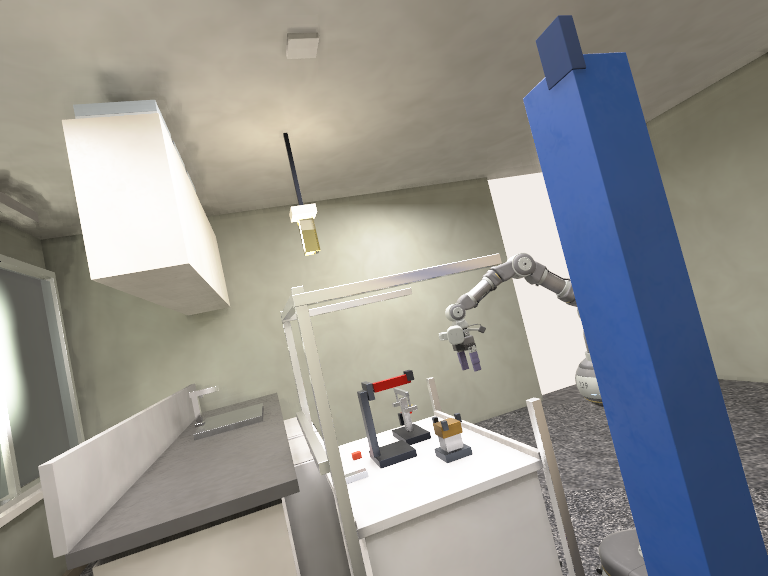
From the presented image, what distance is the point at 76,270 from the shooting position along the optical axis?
3.98 metres

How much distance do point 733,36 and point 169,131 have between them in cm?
403.3

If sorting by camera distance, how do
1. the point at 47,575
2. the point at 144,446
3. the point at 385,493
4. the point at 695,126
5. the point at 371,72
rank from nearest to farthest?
the point at 385,493
the point at 144,446
the point at 371,72
the point at 47,575
the point at 695,126

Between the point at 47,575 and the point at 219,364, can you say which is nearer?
the point at 47,575

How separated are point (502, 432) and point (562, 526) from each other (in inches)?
122.55

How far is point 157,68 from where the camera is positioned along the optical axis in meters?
2.05

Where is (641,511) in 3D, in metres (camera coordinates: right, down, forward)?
(0.554, 0.481, 0.906)

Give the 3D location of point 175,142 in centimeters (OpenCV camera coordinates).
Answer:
(-137.2, -95.8, 277.2)

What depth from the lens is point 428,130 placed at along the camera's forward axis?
3508 mm

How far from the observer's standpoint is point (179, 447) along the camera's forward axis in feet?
8.63

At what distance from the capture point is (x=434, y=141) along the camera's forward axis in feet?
12.38

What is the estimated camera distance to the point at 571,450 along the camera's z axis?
11.515ft

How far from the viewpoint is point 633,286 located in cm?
81.6

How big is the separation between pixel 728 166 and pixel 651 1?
2328 mm

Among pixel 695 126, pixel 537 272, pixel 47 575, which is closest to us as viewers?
pixel 537 272

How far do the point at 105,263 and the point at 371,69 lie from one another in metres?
1.75

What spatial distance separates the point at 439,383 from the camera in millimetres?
4812

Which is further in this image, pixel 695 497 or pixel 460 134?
pixel 460 134

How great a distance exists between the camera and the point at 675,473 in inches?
31.74

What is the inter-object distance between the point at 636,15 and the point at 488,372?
3619 mm

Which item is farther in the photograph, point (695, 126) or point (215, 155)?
point (695, 126)

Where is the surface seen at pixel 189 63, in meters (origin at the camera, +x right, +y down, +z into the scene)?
(-0.955, -1.103, 2.068)

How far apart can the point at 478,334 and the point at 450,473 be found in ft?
12.01
